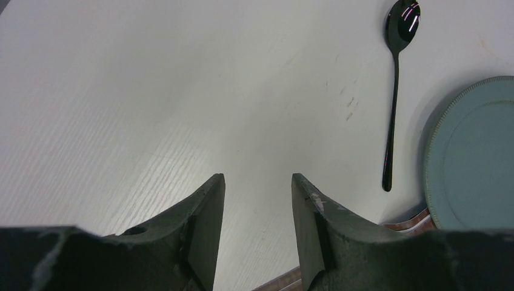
Q1. If the image were cropped to keep only x < width / 2, would the black spoon near (402, 22) be cut out?
a. no
b. yes
A1. b. yes

Q2. If a horizontal line sweeps down the photo from its top edge, which would it touch first, the black spoon near (402, 22) or the slender black handle near (388, 160)?
a. the black spoon
b. the slender black handle
A2. a. the black spoon

